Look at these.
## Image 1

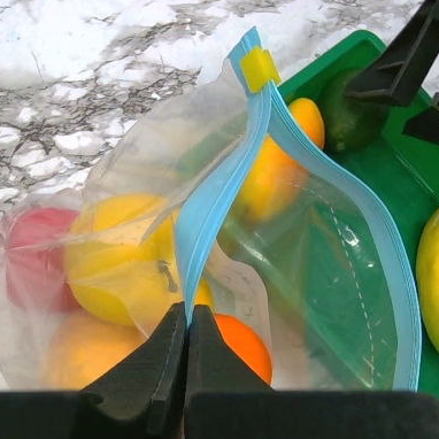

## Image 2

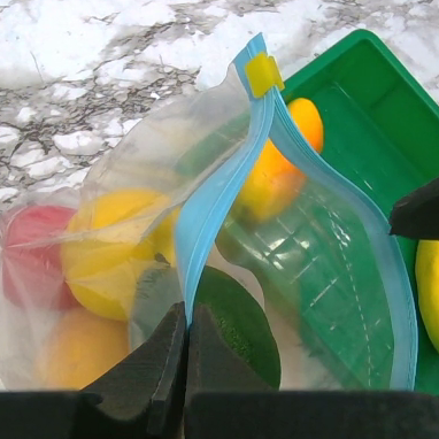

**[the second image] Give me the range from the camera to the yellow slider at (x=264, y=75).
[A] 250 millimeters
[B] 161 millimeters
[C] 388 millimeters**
[B]

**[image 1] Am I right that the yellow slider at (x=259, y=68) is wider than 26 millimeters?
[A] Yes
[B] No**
[B]

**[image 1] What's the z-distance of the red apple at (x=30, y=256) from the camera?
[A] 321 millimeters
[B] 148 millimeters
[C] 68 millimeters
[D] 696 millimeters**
[A]

